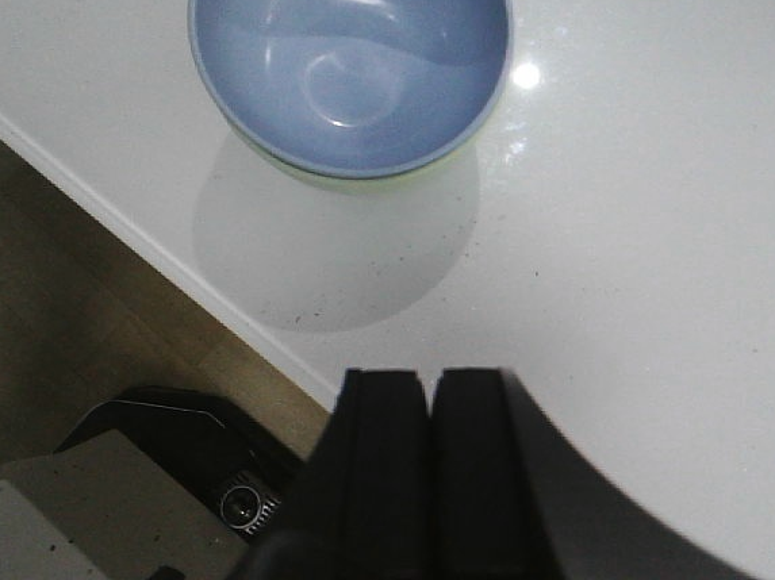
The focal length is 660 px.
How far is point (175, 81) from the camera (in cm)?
35.5
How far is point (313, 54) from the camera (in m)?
0.333
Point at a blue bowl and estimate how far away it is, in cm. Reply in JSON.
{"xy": [350, 49], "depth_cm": 33.6}
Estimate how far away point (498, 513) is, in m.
0.081
